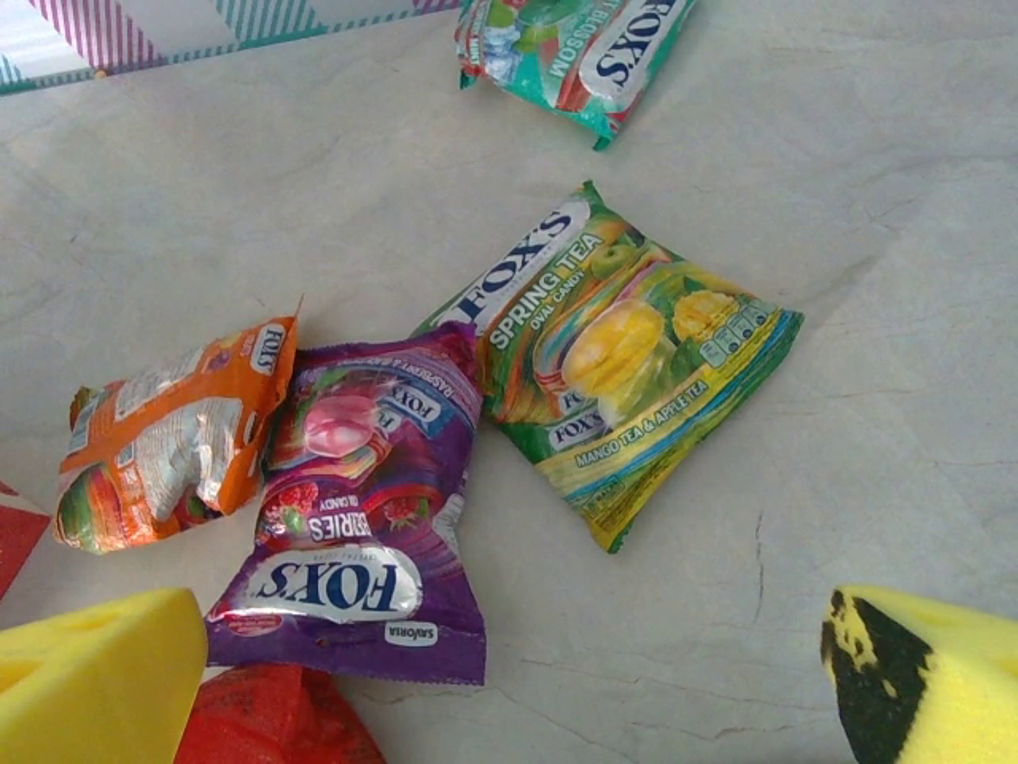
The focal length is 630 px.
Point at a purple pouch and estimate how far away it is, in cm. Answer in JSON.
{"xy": [352, 584], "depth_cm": 26.6}
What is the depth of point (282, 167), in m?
0.451
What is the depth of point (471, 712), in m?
0.268
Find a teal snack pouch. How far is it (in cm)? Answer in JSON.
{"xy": [581, 59], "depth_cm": 36.3}
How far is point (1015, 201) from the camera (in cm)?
29.1
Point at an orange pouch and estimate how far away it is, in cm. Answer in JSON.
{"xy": [167, 441], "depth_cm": 30.2}
